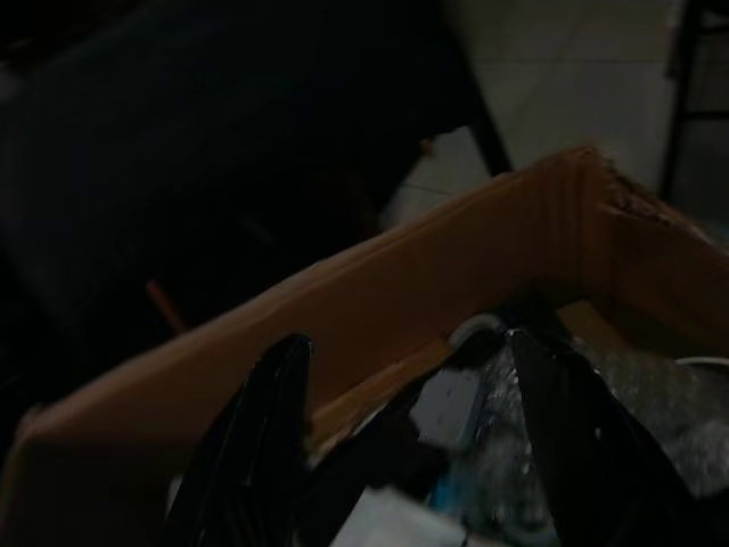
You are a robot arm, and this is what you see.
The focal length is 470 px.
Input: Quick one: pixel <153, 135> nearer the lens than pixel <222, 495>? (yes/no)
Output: no
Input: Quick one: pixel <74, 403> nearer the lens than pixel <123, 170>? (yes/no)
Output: yes
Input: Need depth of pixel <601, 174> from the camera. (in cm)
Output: 30.4 cm
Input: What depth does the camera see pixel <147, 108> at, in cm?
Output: 33.4 cm
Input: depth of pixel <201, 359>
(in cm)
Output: 30.0 cm
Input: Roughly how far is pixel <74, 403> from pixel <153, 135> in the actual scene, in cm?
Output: 19.6 cm
